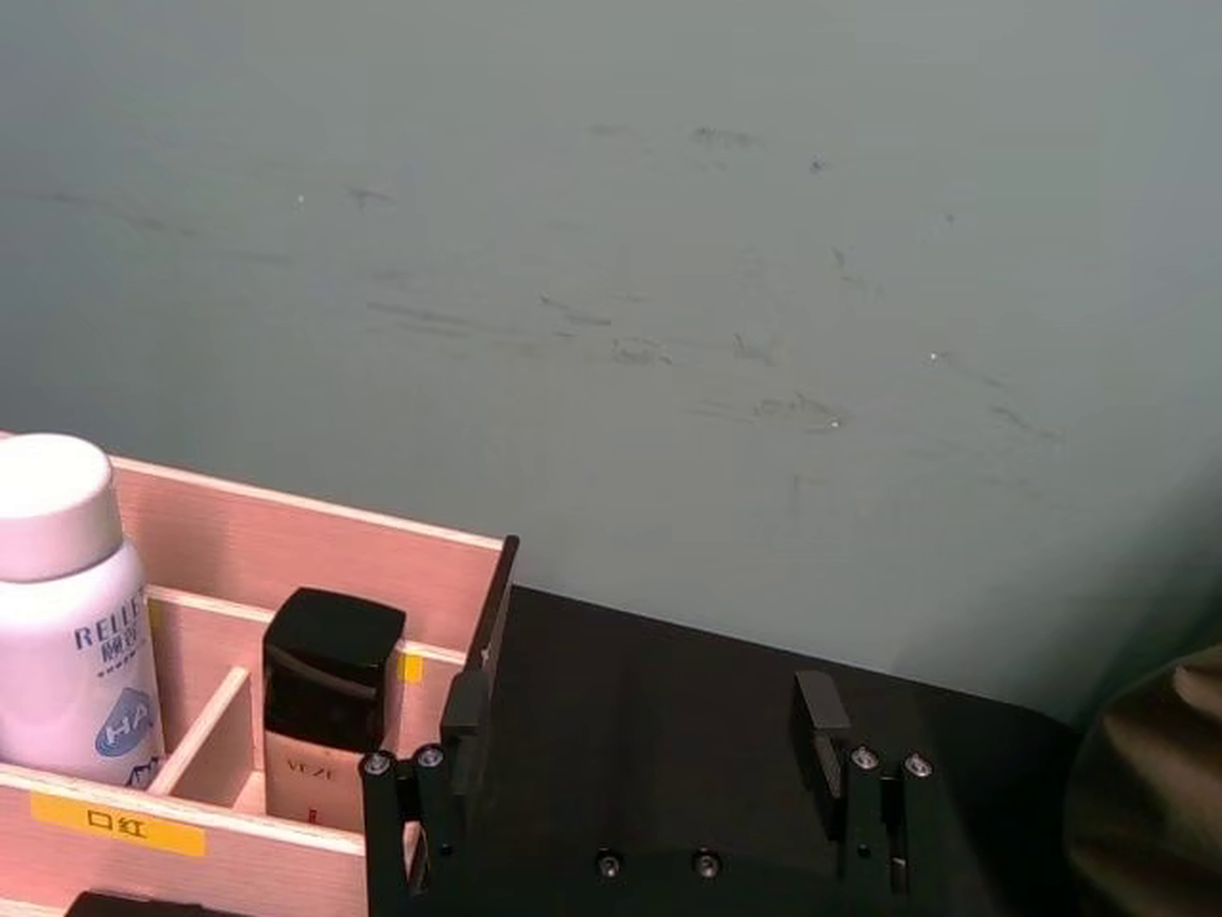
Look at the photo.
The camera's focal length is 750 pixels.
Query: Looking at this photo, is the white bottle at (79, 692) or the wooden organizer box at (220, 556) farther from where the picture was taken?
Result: the wooden organizer box
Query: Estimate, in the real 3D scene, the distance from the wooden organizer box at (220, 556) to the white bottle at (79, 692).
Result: approx. 9.9cm
